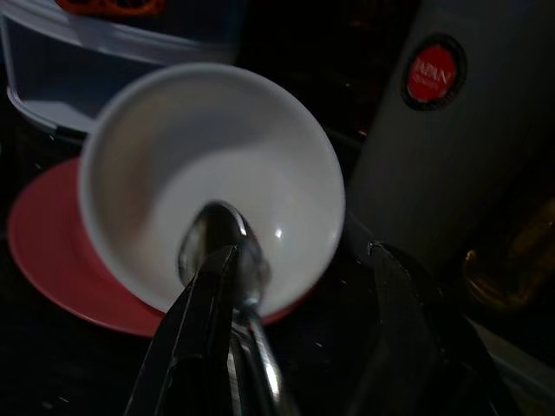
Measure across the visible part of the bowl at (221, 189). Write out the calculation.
Actual size ≈ 14.7 cm
Endpoints: (79, 181), (343, 197)
Size in pixels = √((343 - 79)² + (197 - 181)²) = 264 px
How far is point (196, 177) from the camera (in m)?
0.228
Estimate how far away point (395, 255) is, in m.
0.100
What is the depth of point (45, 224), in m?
0.215
